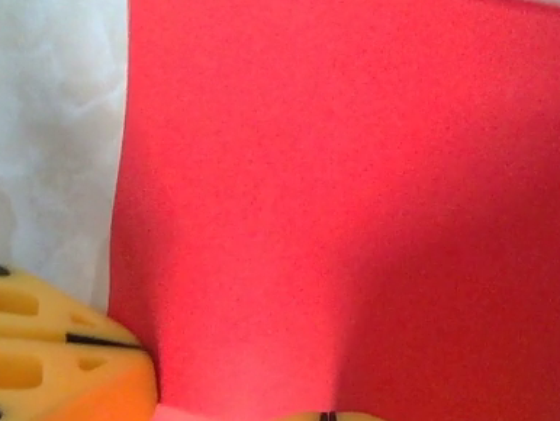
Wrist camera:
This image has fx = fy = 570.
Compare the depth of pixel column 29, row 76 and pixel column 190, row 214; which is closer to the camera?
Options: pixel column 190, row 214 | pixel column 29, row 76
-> pixel column 190, row 214
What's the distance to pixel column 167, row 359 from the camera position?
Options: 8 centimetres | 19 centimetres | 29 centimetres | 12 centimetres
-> 12 centimetres
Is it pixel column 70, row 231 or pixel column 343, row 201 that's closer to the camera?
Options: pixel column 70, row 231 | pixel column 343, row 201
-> pixel column 343, row 201
